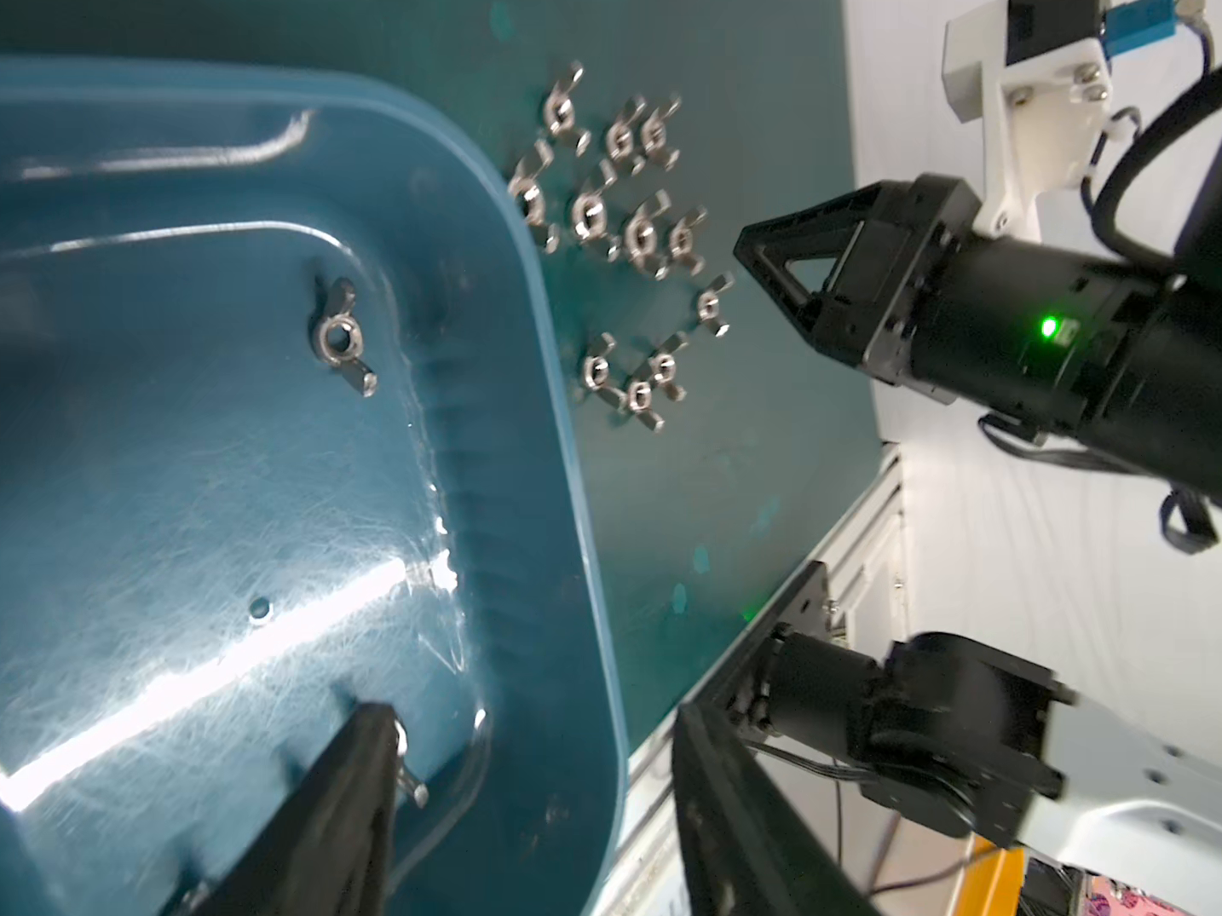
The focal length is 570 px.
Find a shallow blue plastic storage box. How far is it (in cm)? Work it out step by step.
Position in the image: (54, 450)
Opposite edges: (176, 64), (176, 884)
Size in pixels = 884 − 64 = 820 px
True size ≈ 19.3 cm
Depth = focal length × true size ÷ size in pixels = 570 × 19.3 ÷ 820 = 13.4 cm
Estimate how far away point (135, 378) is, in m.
0.15
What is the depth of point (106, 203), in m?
0.14
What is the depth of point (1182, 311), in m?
0.17
